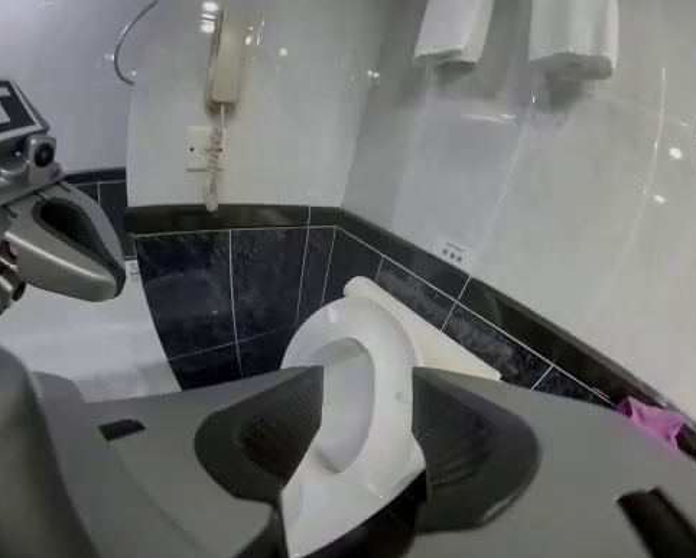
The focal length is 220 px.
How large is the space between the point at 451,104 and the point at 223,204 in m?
0.57

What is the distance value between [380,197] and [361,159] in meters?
0.14

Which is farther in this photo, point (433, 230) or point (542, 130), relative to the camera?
point (433, 230)

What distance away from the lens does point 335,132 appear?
541mm

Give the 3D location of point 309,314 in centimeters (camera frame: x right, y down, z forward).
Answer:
(-15.5, 14.3, 87.9)

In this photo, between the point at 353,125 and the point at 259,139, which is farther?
the point at 353,125

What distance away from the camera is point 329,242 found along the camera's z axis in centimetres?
75.0

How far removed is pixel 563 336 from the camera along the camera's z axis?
275 millimetres

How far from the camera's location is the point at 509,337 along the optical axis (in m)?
0.36

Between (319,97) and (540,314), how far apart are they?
2.312 ft

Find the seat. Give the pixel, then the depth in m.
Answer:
[347, 367], 0.422 m

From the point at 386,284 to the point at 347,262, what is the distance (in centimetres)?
17.6

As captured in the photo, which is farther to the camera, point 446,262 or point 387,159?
point 387,159

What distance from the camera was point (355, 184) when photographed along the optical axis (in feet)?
2.05

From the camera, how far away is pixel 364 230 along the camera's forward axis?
627 mm

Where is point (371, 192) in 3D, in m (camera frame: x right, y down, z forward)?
(0.065, -0.241, 0.579)

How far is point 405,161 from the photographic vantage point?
47.4 cm

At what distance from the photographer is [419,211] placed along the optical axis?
472 mm
